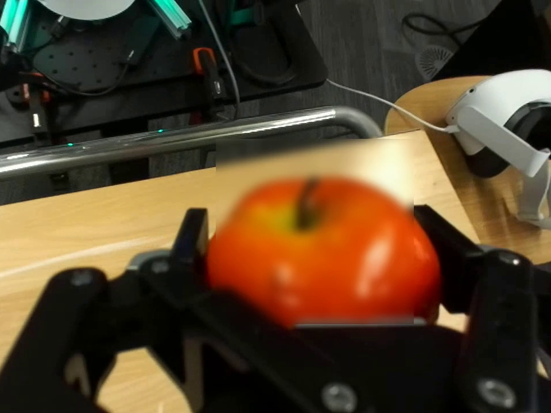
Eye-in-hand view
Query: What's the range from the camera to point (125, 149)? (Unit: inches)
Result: Its depth is about 16.3 inches.
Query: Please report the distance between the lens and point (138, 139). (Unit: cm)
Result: Approximately 41.8 centimetres.
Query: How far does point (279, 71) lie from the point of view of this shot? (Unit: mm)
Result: Estimated at 654 millimetres.
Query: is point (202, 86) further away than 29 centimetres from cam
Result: Yep
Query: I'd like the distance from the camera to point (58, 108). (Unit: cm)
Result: Roughly 52.9 centimetres.
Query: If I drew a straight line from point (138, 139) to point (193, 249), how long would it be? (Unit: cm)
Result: Looks like 32.4 centimetres.
